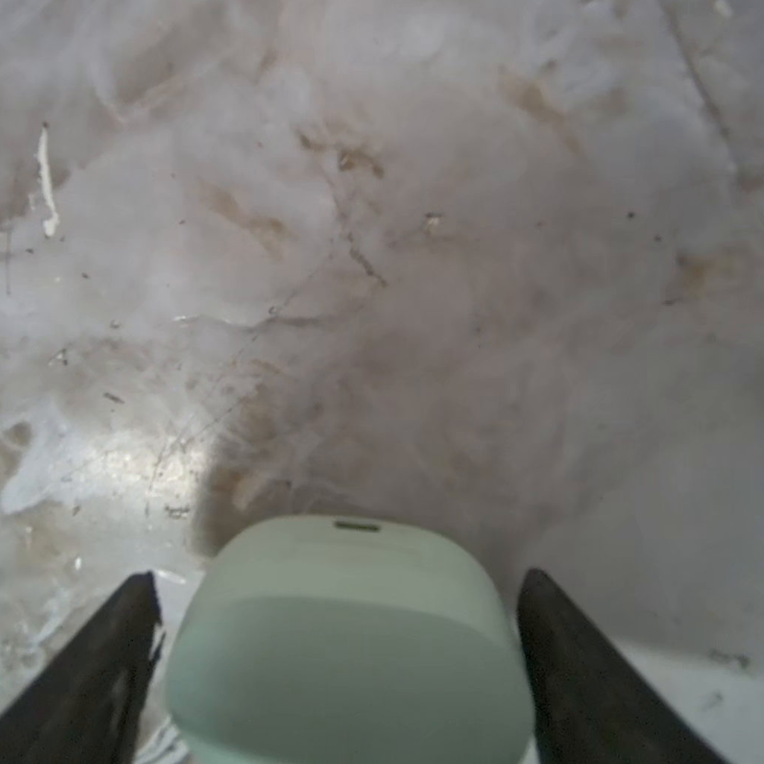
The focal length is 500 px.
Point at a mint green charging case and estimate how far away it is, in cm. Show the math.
Pixel: (346, 655)
Edge pixels: (175, 641), (516, 641)
Apparent size = 516 - 175 = 341 px
Real size ≈ 5.5 cm
Distance = focal length · real size / apparent size = 500 · 5.5 / 341 = 8.1 cm
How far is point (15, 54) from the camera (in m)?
0.094
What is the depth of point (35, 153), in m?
0.097
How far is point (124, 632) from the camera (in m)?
0.080
